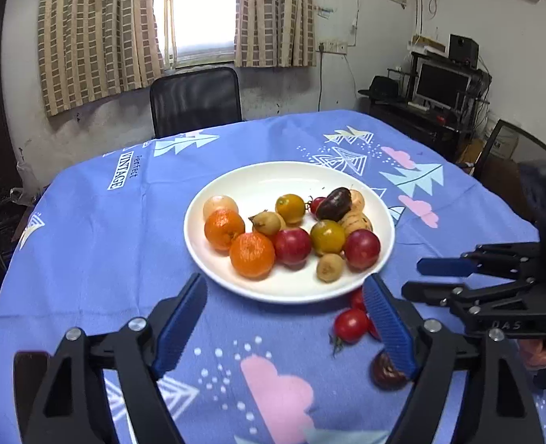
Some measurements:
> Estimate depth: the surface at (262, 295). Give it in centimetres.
19.8cm.
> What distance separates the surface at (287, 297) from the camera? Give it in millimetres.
196mm.
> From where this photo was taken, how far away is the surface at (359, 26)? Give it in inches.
45.1in.
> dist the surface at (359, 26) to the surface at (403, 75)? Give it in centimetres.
46.6cm.
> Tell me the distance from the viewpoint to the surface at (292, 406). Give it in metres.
0.154m.
